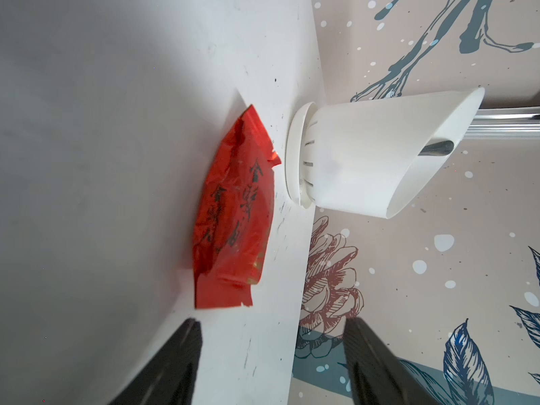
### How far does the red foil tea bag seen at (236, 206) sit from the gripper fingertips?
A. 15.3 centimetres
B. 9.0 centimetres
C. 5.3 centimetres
C

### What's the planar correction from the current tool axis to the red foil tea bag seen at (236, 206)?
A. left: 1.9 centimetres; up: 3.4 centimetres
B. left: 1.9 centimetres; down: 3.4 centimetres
A

